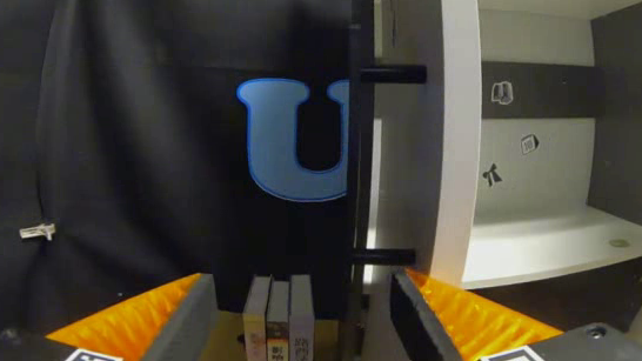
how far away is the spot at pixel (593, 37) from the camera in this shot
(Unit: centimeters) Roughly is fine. The camera is 58cm from the spot at pixel (593, 37).
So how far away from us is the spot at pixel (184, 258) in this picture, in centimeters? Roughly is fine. 84cm, roughly.
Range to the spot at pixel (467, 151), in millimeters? 133mm, roughly.
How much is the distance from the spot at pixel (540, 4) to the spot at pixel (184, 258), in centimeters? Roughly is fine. 96cm
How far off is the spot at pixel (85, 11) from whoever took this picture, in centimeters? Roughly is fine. 63cm from the camera.
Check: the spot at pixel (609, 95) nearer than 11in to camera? nope
